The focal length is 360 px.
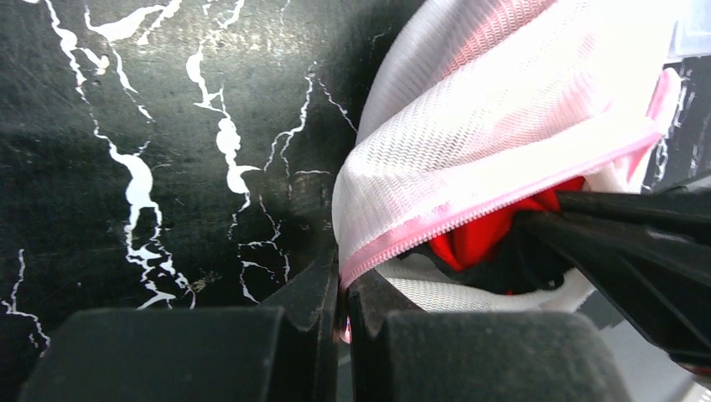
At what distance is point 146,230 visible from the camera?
127mm

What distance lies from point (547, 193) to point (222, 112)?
137mm

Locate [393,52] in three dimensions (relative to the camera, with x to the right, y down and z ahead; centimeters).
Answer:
(1.7, -5.7, 13.5)

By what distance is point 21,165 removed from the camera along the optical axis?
0.11 metres

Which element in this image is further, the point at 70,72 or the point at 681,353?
the point at 681,353

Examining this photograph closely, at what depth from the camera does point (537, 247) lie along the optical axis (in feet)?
0.54

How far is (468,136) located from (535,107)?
23mm

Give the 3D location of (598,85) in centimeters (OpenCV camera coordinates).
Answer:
(7.5, -3.6, 10.8)

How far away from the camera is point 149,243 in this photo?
0.419ft

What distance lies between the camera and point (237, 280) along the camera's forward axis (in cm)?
14.8

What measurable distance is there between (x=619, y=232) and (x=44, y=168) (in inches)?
7.80

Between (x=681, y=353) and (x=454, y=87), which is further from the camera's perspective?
(x=681, y=353)

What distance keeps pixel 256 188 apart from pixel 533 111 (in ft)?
0.33

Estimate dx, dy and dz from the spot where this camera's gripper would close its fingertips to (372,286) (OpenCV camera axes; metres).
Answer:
(0.008, 0.004, -0.056)

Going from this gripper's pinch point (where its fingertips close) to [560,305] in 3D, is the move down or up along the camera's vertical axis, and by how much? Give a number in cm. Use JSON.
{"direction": "down", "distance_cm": 3.0}

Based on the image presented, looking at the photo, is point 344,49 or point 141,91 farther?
point 344,49

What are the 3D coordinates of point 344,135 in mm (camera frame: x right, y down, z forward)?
(-2, -31, 161)

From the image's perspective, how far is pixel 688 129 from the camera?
1.242 feet

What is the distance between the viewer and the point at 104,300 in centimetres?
12.4

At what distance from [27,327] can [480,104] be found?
156mm

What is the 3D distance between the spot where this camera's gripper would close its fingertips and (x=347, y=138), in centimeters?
4.9

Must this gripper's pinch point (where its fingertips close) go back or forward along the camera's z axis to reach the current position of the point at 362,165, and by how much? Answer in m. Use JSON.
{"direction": "back", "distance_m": 0.039}

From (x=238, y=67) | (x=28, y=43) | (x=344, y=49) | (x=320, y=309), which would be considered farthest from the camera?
(x=344, y=49)

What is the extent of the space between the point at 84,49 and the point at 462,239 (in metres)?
0.15

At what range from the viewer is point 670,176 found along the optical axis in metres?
0.38

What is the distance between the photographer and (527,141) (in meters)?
0.11

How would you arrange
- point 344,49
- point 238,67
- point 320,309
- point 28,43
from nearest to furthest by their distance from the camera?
1. point 320,309
2. point 28,43
3. point 238,67
4. point 344,49
